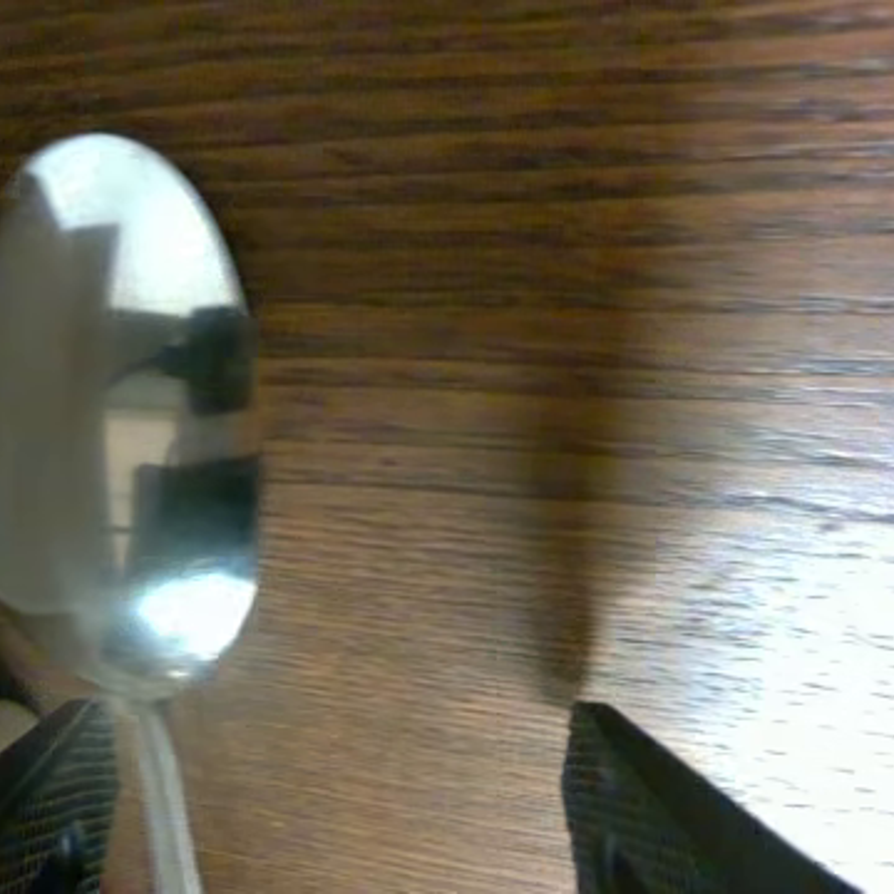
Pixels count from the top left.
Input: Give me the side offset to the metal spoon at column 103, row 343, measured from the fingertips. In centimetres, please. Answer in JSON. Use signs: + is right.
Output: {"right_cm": -2.6}
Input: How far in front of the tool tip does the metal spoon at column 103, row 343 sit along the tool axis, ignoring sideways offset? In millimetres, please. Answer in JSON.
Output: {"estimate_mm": 16}
